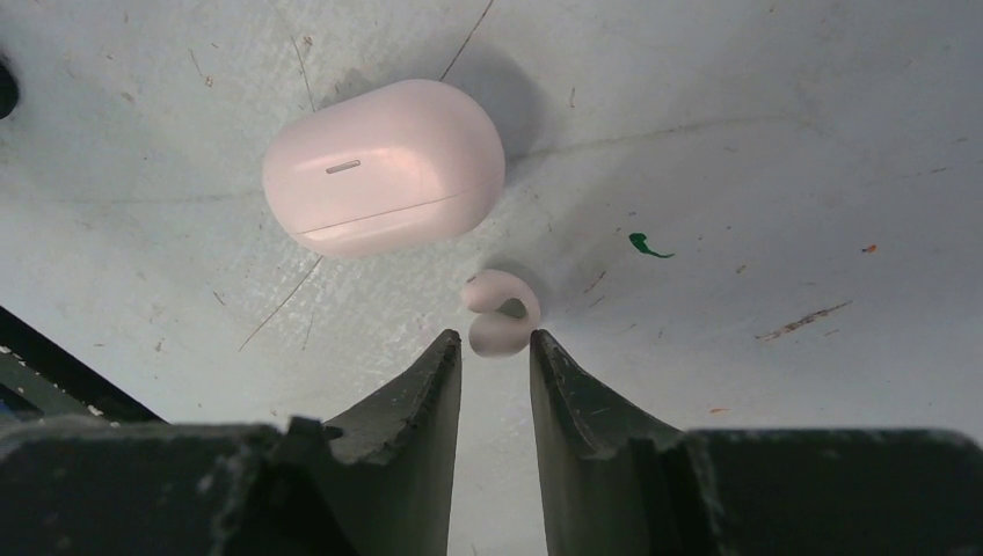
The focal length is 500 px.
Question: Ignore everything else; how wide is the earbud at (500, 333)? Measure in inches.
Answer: About 0.7 in, judging by the image.

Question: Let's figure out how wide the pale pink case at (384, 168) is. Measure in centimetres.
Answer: 3.7 cm

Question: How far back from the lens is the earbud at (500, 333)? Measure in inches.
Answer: Its depth is about 5.8 in.

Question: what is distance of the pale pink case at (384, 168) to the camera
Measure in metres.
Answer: Around 0.114 m.

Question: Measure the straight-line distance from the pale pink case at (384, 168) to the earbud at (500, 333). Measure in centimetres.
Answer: 6.0 cm

